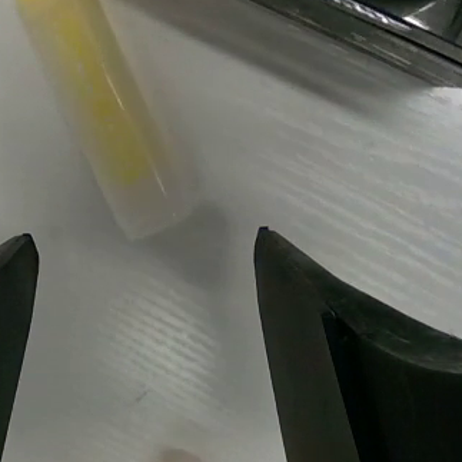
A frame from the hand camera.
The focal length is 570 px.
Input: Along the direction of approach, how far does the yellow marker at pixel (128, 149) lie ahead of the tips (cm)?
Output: That'd be 3.6 cm.
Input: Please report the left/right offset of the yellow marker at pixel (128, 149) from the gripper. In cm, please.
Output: 0.6 cm to the left to line up with the yellow marker at pixel (128, 149).
